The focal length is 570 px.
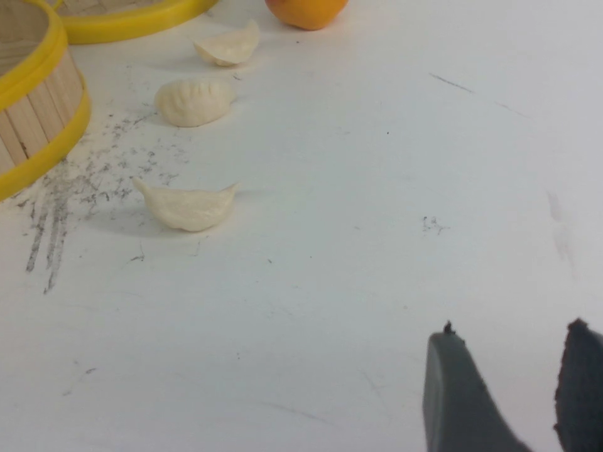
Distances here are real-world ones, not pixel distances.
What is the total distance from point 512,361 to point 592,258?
0.075 m

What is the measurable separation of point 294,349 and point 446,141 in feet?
0.576

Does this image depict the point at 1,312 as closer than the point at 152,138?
Yes

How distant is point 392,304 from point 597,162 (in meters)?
0.155

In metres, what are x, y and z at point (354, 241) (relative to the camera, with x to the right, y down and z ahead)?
(0.028, 0.008, 0.302)

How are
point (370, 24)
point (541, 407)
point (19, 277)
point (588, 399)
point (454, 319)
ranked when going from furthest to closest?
1. point (370, 24)
2. point (19, 277)
3. point (454, 319)
4. point (541, 407)
5. point (588, 399)

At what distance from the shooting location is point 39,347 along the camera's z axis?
0.892 ft

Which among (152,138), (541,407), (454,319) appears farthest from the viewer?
(152,138)

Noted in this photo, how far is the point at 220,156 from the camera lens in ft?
1.220

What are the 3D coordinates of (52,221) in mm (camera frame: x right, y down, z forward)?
(-150, -2, 340)

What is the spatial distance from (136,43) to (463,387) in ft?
1.628

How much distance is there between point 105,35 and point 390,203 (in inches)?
13.24

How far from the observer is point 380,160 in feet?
1.150

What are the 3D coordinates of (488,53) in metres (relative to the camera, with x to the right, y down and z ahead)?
(0.139, -0.128, 0.430)

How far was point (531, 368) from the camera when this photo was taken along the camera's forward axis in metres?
0.238

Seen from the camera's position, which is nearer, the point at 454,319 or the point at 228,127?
the point at 454,319

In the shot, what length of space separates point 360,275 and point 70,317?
0.484ft

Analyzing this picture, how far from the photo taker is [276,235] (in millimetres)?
312

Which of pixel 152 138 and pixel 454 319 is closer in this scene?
pixel 454 319

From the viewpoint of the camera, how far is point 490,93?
391 mm

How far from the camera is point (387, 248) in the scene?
0.296 metres

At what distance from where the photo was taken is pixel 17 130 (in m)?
0.352

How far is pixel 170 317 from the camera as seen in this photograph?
0.908ft
